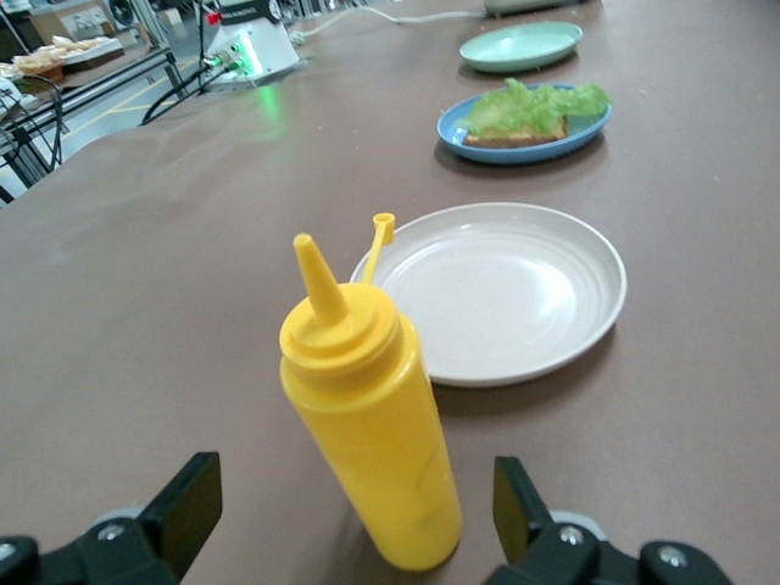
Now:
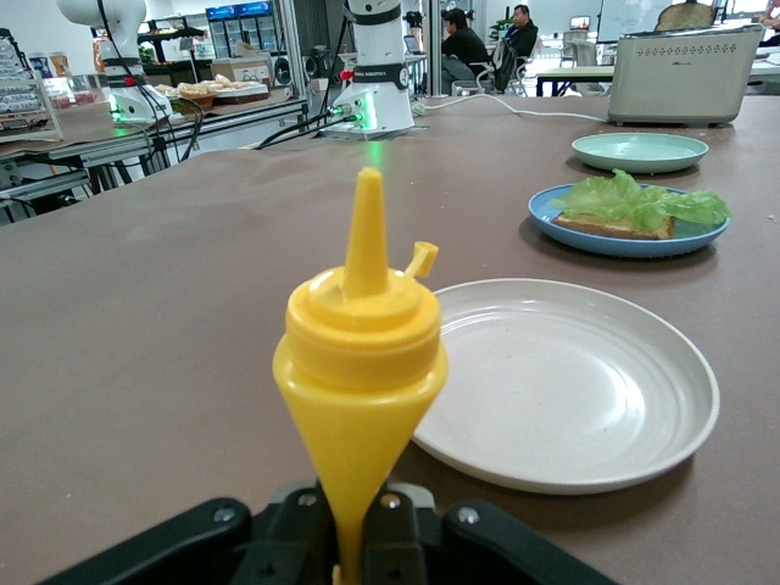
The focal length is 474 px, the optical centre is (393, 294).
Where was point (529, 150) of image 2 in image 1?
[421, 65]
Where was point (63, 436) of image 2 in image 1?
[101, 459]
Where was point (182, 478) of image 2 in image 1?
[226, 459]
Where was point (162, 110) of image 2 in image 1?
[9, 95]
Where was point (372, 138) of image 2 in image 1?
[260, 83]
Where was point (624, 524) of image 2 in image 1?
[576, 386]
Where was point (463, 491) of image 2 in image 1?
[455, 399]
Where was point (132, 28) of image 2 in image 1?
out of view
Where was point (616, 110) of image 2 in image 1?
[491, 2]
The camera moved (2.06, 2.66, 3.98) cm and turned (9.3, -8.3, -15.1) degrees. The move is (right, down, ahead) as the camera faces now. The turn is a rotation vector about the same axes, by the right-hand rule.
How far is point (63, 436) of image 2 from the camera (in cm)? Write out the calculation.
Match in image 1: (101, 459)
Lens distortion: small
Corrected for the turn = (101, 459) rotated by (-9.3, 8.3, 15.1) degrees = (134, 459)
Parallax in x = 134 − 63 = 71 px
Pixels from centre = 134 − 393 = -259 px
Depth = (focal length × move right − pixels from centre × move ahead) / parallax = (474 × 2.06 − (-259) × 3.98) / 71 = (976.44 − (-1030.82)) / 71 = 2007.26 / 71 = 28.3 cm
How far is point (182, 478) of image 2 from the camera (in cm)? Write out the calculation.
Match in image 1: (226, 459)
Lens distortion: small
Corrected for the turn = (226, 459) rotated by (-9.3, 8.3, 15.1) degrees = (244, 497)
Parallax in x = 244 − 182 = 62 px
Pixels from centre = 244 − 393 = -149 px
Depth = (focal length × move right − pixels from centre × move ahead) / parallax = (474 × 2.06 − (-149) × 3.98) / 62 = (976.44 − (-593.02)) / 62 = 1569.46 / 62 = 25.3 cm
